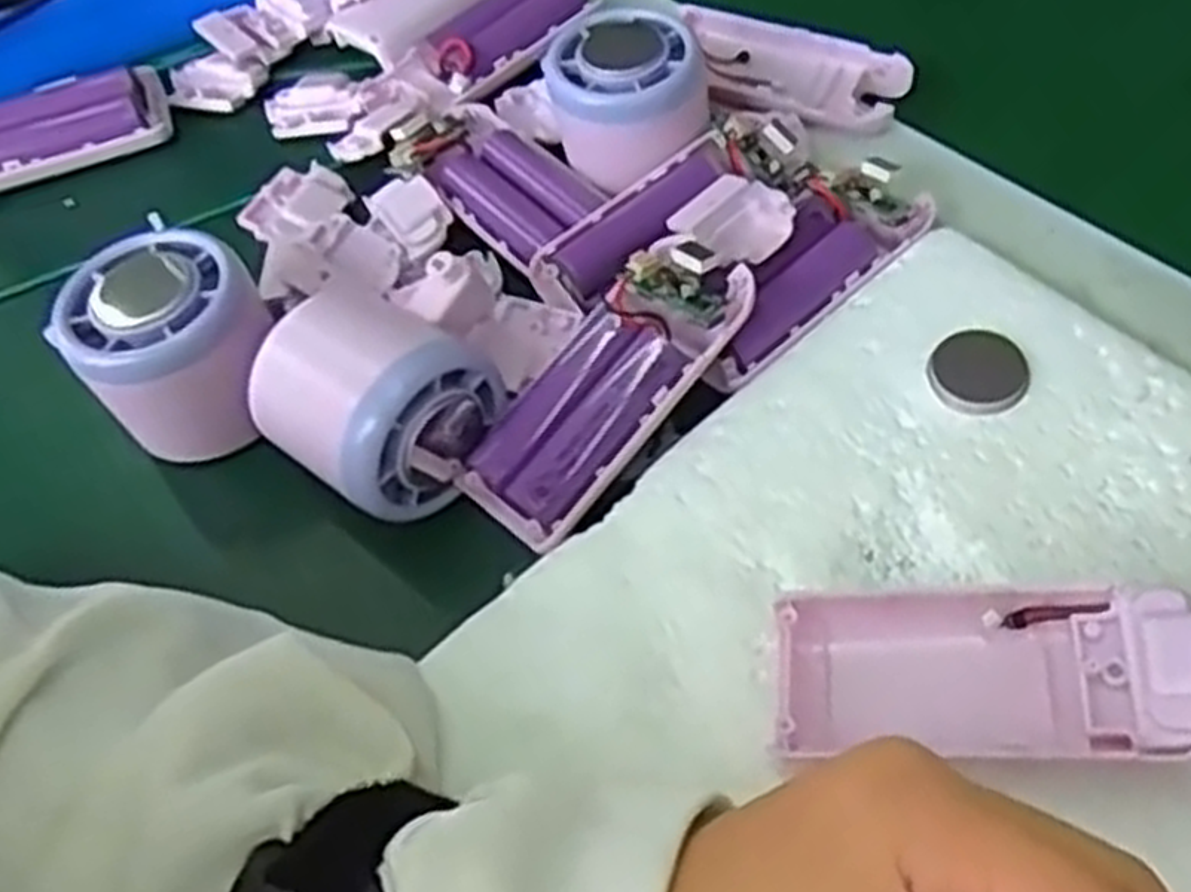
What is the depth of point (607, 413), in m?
0.35
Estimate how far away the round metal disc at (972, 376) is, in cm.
36.6
